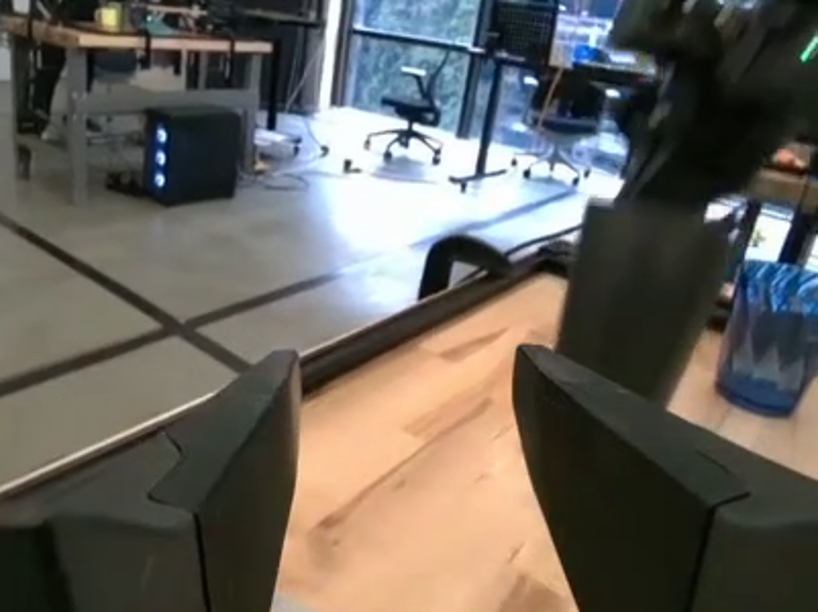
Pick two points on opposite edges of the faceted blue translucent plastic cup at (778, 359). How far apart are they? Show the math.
True size ~ 13.0 cm
Endpoints: (762, 412), (806, 272)
Apparent size = sqrt((806 - 762)**2 + (412 - 272)**2) = 147 px
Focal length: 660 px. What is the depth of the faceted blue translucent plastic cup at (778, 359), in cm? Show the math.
Depth = focal length * true size / apparent size = 660 * 13.0 / 147 = 58.4 cm
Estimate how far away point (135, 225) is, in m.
3.148
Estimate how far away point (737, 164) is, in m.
0.339
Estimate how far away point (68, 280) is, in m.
2.510
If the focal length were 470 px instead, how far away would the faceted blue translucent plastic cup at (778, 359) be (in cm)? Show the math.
Depth = focal length * true size / apparent size = 470 * 13.0 / 147 = 41.6 cm
